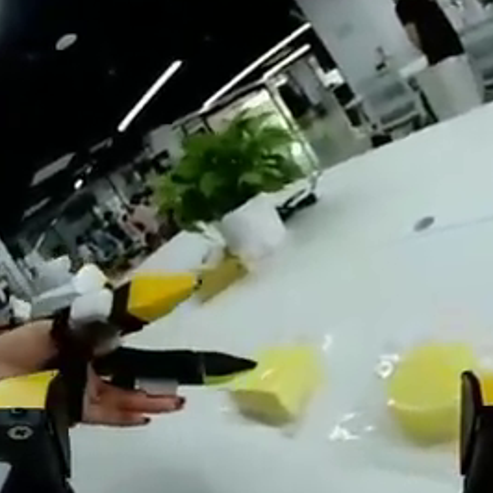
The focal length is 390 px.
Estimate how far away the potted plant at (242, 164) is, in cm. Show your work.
Real size ≈ 28.9 cm
Endpoints: (213, 224), (268, 115)
Apparent size = √((268 - 213)² + (224 - 115)²) = 122 px
Depth = focal length × real size / apparent size = 390 × 28.9 / 122 = 92.4 cm
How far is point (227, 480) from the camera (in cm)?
31.1
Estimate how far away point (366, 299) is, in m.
0.487
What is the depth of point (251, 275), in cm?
84.4
